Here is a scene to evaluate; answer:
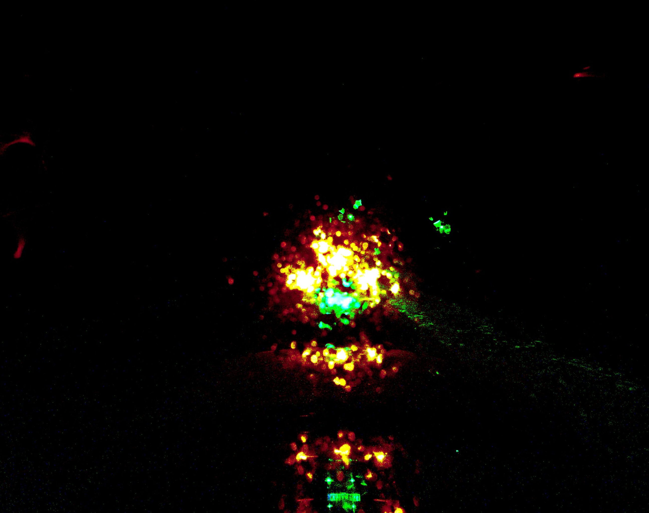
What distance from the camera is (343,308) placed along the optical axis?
491 centimetres

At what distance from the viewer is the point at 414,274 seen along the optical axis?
10.4 m

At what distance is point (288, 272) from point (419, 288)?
42.7m

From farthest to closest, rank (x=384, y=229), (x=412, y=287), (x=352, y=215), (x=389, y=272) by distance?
(x=352, y=215), (x=384, y=229), (x=389, y=272), (x=412, y=287)

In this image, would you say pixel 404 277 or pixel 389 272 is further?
pixel 389 272

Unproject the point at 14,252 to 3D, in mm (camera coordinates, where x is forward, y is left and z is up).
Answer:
(9766, 12668, 104)

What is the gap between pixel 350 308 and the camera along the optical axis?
4.91m

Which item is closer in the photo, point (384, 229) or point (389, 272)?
point (389, 272)

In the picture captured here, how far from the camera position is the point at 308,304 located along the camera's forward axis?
505 centimetres

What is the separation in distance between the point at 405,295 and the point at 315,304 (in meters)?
4.32

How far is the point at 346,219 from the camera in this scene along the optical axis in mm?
49550

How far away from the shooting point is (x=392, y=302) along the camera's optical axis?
23.6 ft

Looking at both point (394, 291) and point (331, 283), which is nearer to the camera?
point (331, 283)

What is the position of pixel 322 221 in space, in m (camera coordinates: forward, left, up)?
(50.55, 1.46, 6.81)

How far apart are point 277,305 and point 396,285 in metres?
5.72

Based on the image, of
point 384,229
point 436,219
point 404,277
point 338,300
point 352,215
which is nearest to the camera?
point 338,300

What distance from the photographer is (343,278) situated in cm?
499

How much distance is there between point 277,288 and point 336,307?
7978 millimetres

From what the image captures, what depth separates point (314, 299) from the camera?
494cm

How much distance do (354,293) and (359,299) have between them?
153mm

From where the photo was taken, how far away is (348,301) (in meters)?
4.93

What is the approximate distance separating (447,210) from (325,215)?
35792mm

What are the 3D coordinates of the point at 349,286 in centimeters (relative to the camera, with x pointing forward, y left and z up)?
(499, -43, -64)
